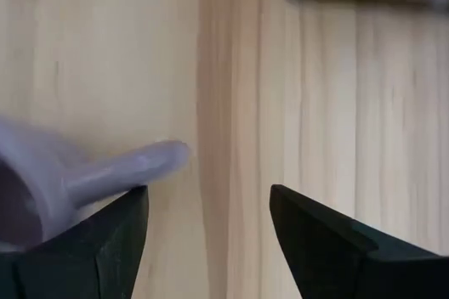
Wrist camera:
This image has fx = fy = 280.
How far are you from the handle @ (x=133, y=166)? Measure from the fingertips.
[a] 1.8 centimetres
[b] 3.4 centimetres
b

